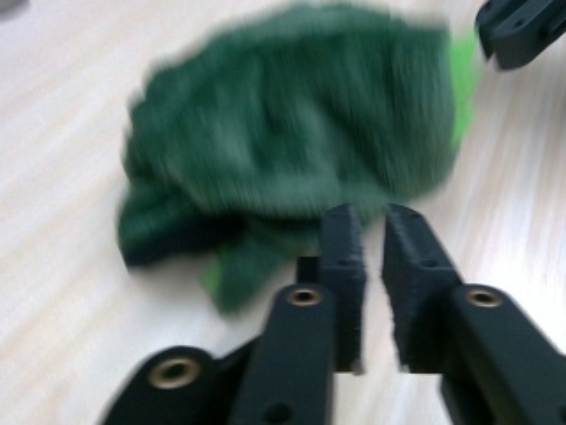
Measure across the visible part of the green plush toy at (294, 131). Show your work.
Real size ≈ 16.1 cm
Edges: (118, 240), (448, 36)
Size in the image = √((448 - 118)² + (240 - 36)²) = 388 px
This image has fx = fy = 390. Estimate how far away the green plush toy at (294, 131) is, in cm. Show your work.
Distance = focal length × real size / size in the image = 390 × 16.1 / 388 = 16.2 cm
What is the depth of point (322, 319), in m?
0.067
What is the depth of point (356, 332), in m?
0.081
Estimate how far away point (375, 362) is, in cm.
15.6
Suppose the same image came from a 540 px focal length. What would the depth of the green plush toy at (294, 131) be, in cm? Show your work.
Distance = focal length × real size / size in the image = 540 × 16.1 / 388 = 22.4 cm
